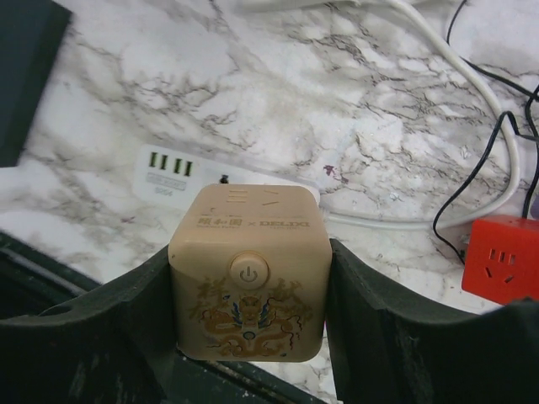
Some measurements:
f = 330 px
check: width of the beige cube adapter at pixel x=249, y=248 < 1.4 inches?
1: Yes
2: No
2

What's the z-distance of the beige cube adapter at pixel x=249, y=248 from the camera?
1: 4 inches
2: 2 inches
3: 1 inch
1

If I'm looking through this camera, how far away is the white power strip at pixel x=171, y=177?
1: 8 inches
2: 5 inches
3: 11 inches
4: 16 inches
3

